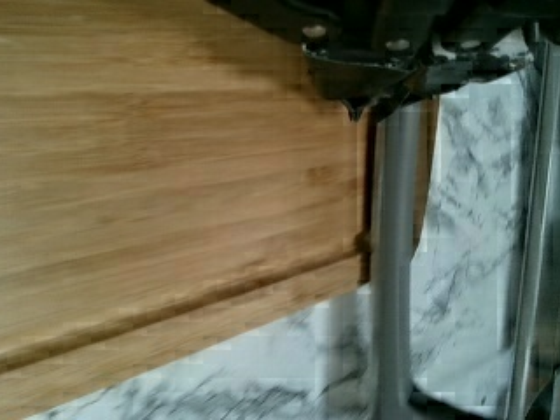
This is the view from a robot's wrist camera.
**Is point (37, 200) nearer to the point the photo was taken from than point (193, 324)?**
Yes.

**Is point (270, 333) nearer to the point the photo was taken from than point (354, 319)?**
Yes.

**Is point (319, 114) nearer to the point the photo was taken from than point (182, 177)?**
No.

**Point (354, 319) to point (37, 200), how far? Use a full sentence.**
Between point (354, 319) and point (37, 200), the distance is 17 cm.

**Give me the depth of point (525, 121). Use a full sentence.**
Point (525, 121) is at a depth of 35 cm.

